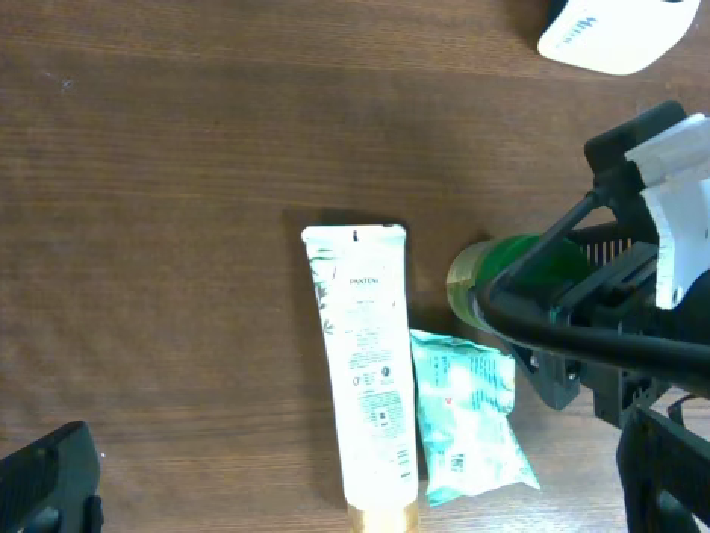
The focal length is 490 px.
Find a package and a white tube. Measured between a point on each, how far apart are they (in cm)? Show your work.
Package: pixel (463, 371), depth ~ 33.3 cm
White tube: pixel (356, 252), depth ~ 34.0 cm
Offset in the image plane ~ 10.9 cm
Depth offset = 34.0 - 33.3 = 0.7 cm
Distance = sqrt(offset in the image plane**2 + depth offset**2) = sqrt(10.9**2 + 0.7**2) = 10.9 cm
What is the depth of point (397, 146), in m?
0.367
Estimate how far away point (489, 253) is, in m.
0.307
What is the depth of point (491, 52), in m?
0.379
